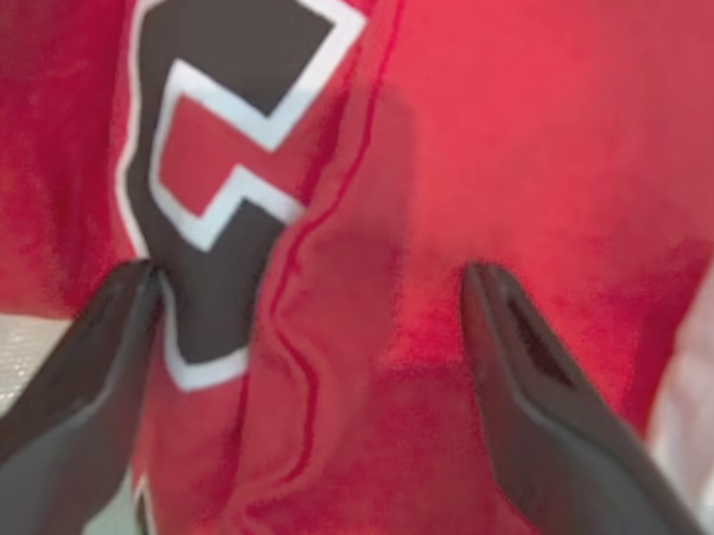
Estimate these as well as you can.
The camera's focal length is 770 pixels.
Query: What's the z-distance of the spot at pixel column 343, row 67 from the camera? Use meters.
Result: Depth: 0.095 m.
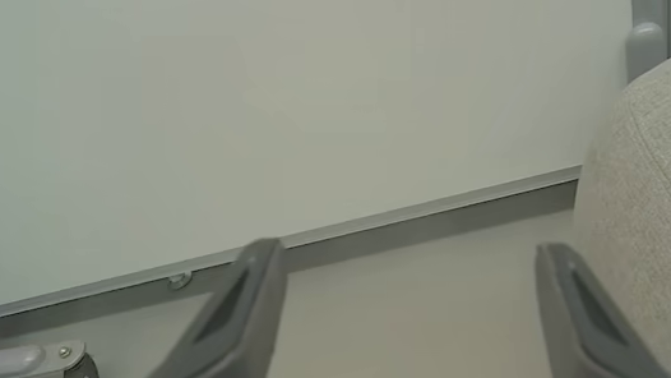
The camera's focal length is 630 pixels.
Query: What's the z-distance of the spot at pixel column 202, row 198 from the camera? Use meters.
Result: Depth: 0.778 m.
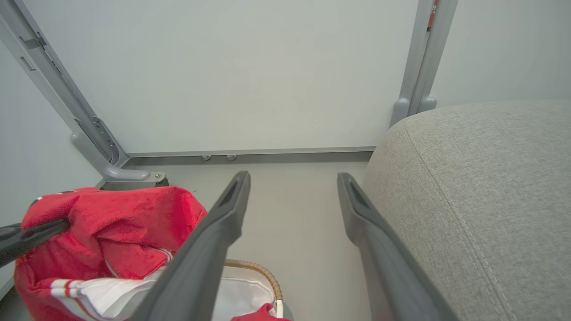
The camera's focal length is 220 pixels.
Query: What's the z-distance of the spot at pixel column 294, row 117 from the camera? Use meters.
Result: Depth: 0.640 m.
